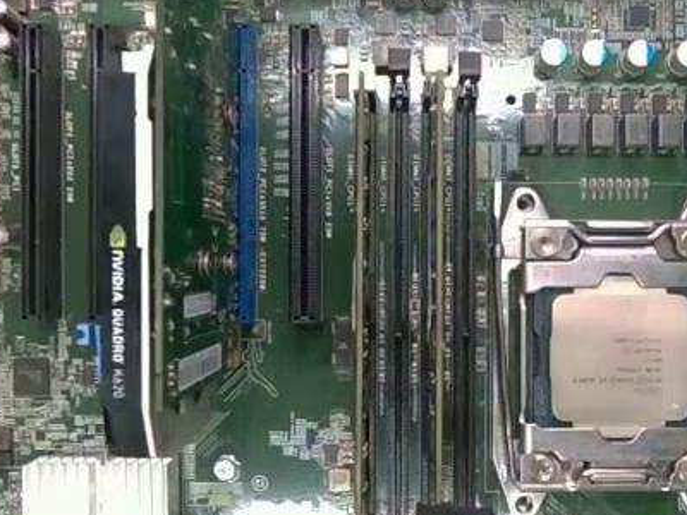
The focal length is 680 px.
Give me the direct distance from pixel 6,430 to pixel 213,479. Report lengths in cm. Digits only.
6.6
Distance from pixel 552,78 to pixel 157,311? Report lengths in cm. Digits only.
13.8
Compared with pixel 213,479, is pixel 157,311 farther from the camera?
No
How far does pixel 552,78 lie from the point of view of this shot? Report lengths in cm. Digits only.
20.8
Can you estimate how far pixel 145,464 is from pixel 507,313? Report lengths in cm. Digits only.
11.9
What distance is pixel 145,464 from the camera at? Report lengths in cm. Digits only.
21.0
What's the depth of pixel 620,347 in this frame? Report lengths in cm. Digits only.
19.7
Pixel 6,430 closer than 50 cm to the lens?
Yes
